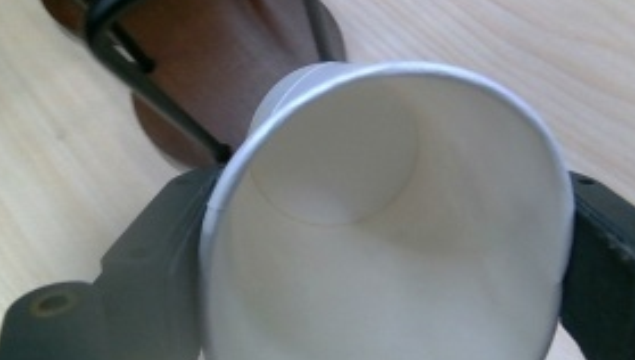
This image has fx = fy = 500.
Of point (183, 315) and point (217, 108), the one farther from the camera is point (217, 108).
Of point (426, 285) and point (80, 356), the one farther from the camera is point (426, 285).
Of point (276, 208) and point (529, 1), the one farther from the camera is point (529, 1).
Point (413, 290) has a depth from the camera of 115 millimetres.
